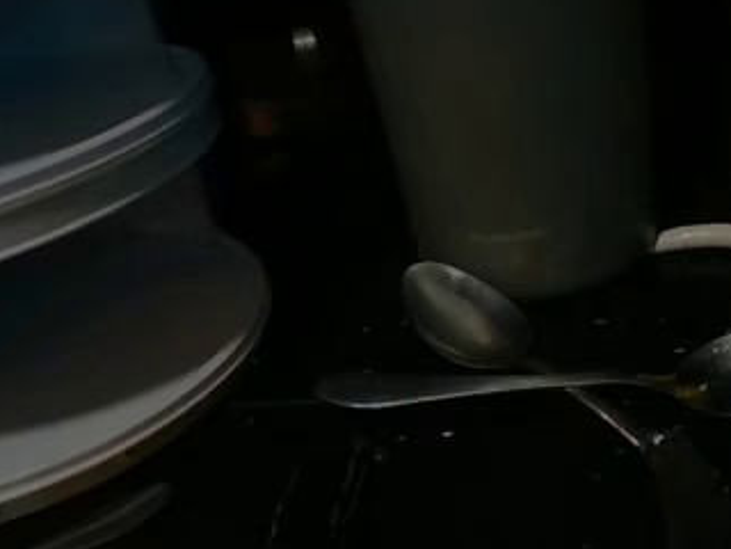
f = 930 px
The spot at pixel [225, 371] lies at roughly 365 millimeters from the camera.
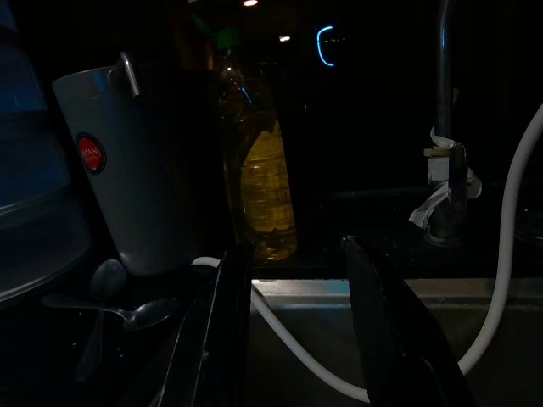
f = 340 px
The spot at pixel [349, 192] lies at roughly 441 millimeters from the camera.
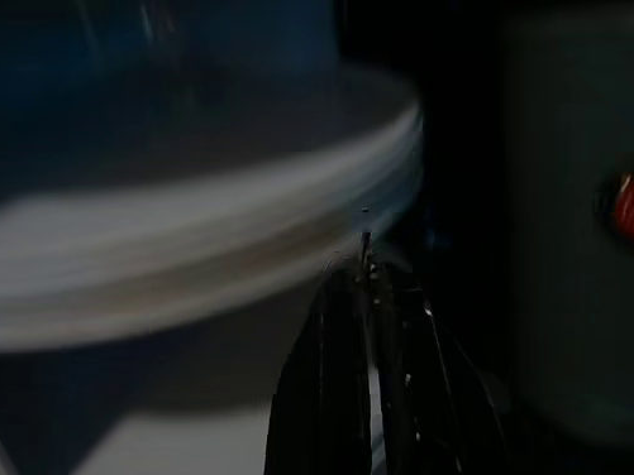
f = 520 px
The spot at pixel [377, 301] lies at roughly 91 millimeters from the camera.
